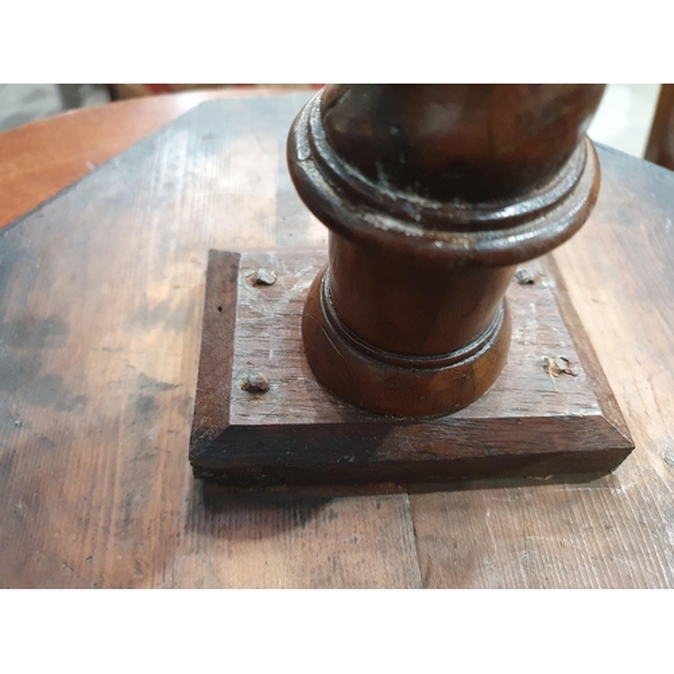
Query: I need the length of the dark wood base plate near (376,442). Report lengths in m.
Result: 0.165
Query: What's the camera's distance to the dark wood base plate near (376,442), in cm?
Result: 37.2
